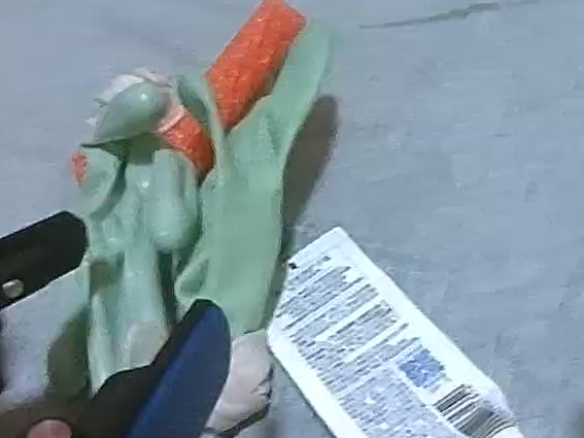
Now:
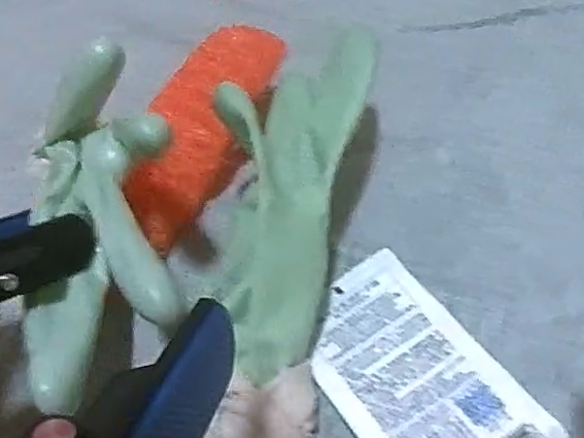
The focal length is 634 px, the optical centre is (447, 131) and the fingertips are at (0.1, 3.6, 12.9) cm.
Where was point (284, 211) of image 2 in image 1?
[240, 190]
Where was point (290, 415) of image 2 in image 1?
[245, 380]
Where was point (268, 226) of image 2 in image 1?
[225, 204]
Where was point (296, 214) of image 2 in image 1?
[251, 193]
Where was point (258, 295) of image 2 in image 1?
[215, 267]
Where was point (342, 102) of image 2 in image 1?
[298, 89]
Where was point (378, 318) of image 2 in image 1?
[329, 290]
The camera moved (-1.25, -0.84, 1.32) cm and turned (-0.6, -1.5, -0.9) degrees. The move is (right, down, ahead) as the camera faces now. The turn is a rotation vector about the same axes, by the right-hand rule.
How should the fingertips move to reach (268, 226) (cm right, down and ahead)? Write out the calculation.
Same point in image 1: (225, 204)
Lens distortion: small
With the camera's turn undone = (225, 204) rotated by (0.6, 1.5, 0.9) degrees = (243, 193)
Disparity in y = 193 − 226 = -33 px
Pixels from centre = 193 − 131 = 62 px
Depth = (focal length × move down − pixels from centre × move ahead) ÷ disparity = (634 × (-0.84) − 62 × 1.32) ÷ (-33) = (-532.56 − 81.84) ÷ (-33) = -614.4 ÷ (-33) = 18.6 cm
Right of the camera ≈ -5.5 cm
Down from the camera ≈ 2.9 cm
Offset = (right, down, depth) − fingertips = (-5.5, 2.9, 18.6) − (0.1, 3.6, 12.9) = (-5.6, -0.7, 5.7) cm
Between the fingers? no
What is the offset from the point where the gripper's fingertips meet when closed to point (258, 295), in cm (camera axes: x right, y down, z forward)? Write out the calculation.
Same point in image 1: (215, 267)
Lens distortion: large, but it mostly cancels out here
With the camera's turn undone = (215, 267) rotated by (0.6, 1.5, 0.9) degrees = (232, 255)
Disparity in y = 255 − 295 = -40 px
Pixels from centre = 255 − 131 = 124 px
Depth = (focal length × move down − pixels from centre × move ahead) ÷ disparity = (634 × (-0.84) − 124 × 1.32) ÷ (-40) = (-532.56 − 163.68) ÷ (-40) = -696.24 ÷ (-40) = 17.4 cm
Right of the camera ≈ -5.5 cm
Down from the camera ≈ 4.7 cm
Offset = (right, down, depth) − fingertips = (-5.5, 4.7, 17.4) − (0.1, 3.6, 12.9) = (-5.6, 1.1, 4.5) cm
Between the fingers? no
